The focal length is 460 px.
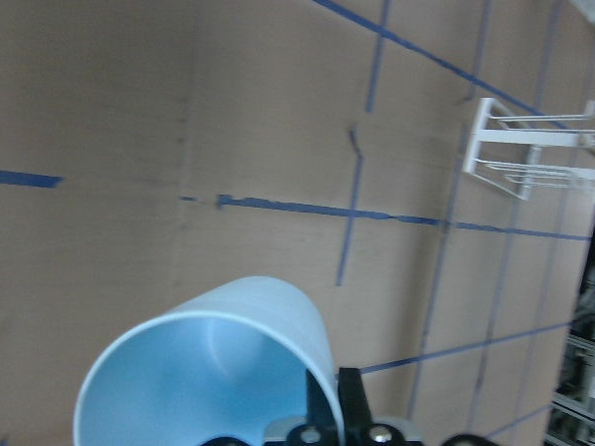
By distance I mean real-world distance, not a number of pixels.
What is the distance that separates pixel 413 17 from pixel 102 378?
2.047 feet

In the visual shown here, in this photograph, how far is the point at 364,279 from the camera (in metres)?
0.671

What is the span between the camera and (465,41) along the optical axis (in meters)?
0.713

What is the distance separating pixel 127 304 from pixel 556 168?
76.7 cm

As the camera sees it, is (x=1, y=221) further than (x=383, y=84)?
No

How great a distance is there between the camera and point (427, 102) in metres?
0.684

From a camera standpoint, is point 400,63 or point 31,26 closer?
point 31,26

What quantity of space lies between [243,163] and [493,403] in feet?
2.922

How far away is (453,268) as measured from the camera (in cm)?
82.2

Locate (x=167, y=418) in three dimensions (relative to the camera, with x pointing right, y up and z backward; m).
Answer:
(-0.049, -0.074, -0.174)

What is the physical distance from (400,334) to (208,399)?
609 mm

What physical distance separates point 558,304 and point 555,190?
1.105ft

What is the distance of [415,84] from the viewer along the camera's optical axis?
2.159 feet

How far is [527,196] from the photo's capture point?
3.106 ft

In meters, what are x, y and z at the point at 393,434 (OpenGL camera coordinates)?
(0.024, -0.052, -0.112)

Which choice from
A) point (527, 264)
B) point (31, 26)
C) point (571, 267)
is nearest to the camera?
point (31, 26)

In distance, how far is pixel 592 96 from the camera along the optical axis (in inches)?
42.11

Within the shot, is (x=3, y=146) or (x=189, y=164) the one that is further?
(x=189, y=164)

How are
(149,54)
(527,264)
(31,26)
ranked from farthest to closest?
1. (527,264)
2. (149,54)
3. (31,26)

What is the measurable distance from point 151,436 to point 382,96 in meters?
0.544

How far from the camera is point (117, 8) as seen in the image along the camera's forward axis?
39.3 cm

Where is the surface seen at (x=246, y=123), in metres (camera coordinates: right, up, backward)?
(-0.055, 0.107, -0.494)

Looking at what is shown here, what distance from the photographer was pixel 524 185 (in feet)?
3.039
